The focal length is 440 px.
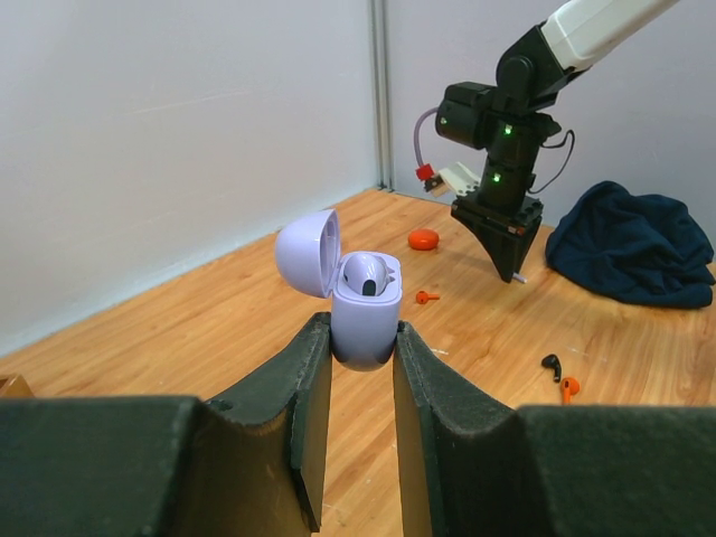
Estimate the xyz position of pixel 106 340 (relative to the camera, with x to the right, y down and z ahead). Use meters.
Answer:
(-0.319, 0.084, 0.534)

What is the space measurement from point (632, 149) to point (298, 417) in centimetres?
78.0

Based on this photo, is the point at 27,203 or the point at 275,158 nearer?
the point at 27,203

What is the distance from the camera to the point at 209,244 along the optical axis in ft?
2.42

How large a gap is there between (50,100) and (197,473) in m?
0.64

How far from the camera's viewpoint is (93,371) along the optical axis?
48.5cm

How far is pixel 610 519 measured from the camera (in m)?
0.03

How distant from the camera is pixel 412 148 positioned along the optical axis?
961 mm

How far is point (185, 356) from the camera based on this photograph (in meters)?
0.50

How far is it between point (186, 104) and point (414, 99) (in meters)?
0.47

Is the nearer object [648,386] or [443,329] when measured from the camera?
[648,386]

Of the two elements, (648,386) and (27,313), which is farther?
(27,313)

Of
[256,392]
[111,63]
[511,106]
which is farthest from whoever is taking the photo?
[111,63]

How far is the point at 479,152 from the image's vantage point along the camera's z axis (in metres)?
0.86

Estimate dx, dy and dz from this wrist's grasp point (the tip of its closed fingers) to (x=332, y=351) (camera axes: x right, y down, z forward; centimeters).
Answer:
(-0.9, 0.5, -1.8)

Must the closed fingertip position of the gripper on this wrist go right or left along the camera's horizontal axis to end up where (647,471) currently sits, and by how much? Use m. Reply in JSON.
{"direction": "right", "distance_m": 0.021}

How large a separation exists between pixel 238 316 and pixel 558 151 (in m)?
0.60

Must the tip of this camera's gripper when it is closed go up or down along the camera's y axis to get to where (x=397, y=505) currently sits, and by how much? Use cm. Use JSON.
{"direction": "down", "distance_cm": 15.6}

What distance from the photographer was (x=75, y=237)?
57.8 centimetres

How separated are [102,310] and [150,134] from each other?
262 mm

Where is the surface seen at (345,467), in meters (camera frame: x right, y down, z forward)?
(-0.016, 0.160, 0.358)

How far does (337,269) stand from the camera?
0.13 metres

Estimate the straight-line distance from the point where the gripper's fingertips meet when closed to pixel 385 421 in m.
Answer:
0.28

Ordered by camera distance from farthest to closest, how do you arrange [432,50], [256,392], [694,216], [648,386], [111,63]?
[432,50]
[694,216]
[111,63]
[648,386]
[256,392]

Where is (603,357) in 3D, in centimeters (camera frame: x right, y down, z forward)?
(24.8, 8.8, 45.0)

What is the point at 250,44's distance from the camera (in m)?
0.69
